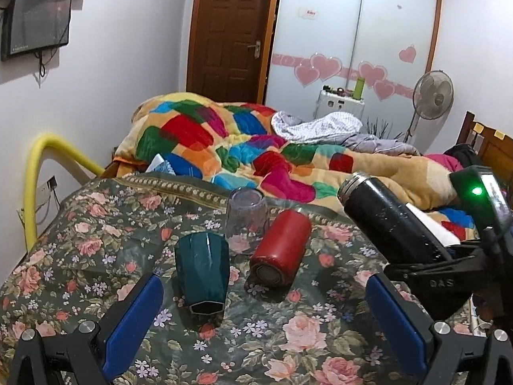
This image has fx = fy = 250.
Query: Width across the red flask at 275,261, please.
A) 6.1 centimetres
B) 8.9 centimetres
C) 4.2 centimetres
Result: A
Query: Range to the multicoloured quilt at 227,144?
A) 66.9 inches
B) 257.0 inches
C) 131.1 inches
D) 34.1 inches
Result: D
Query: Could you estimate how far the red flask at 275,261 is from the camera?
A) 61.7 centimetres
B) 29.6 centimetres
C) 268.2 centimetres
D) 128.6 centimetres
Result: B
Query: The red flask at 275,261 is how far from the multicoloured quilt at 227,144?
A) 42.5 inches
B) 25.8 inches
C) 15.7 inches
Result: B
